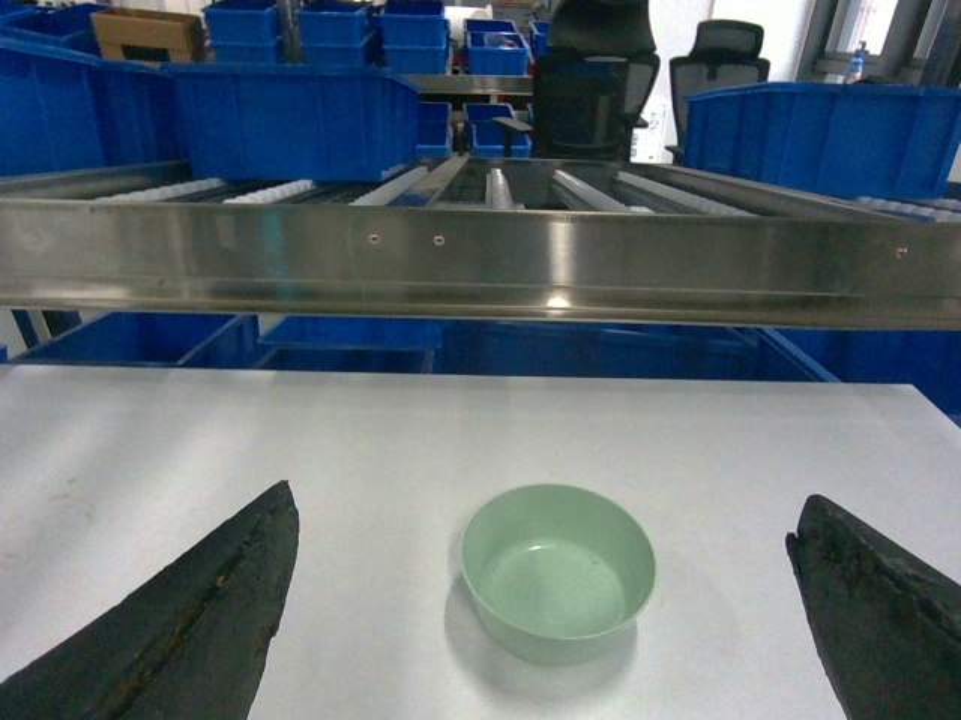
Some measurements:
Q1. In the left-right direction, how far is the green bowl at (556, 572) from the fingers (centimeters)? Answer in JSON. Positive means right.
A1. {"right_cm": 3.0}

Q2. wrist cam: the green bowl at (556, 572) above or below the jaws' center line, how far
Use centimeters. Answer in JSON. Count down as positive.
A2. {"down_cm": 25.3}

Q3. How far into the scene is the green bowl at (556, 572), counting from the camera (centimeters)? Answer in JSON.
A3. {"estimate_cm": 40.7}

